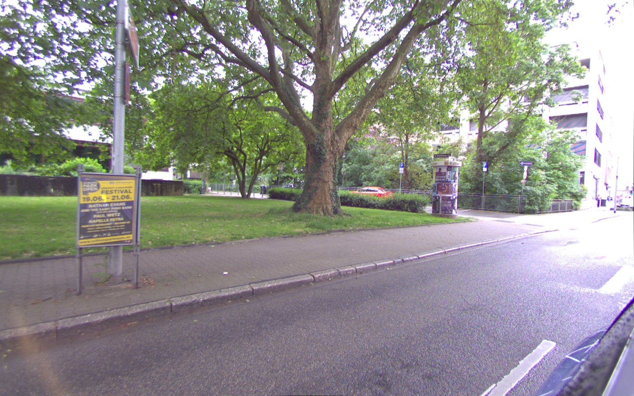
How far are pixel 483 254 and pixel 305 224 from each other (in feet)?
16.5

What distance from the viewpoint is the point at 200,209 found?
14.7 meters

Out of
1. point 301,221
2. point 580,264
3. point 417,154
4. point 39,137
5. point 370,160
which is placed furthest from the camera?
point 370,160

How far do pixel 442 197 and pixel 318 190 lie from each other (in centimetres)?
751

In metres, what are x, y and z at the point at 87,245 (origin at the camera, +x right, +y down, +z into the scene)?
(-2.87, 0.63, 4.18)

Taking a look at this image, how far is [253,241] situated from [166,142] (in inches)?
644

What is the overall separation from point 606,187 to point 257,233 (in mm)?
63991

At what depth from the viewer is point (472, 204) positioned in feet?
92.7

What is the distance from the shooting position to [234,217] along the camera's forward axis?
1147cm

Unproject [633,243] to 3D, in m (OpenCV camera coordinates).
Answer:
(10.33, 1.52, 10.56)

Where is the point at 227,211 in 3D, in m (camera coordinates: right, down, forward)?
(-3.72, 0.70, 14.30)

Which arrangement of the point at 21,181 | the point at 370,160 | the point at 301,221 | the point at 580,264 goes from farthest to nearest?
the point at 370,160 → the point at 21,181 → the point at 301,221 → the point at 580,264

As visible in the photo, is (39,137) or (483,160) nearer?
(39,137)

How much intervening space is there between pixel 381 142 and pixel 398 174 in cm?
415

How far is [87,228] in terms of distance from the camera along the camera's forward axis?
13.7 feet

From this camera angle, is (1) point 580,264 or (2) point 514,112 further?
(2) point 514,112

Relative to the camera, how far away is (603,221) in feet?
64.9

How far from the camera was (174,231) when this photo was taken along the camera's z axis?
8.16 m

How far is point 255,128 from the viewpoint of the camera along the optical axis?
25.2 meters

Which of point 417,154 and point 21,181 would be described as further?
point 417,154

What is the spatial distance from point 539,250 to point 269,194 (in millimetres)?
23630

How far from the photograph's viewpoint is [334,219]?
1143 cm

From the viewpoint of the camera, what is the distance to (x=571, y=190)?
1300 inches
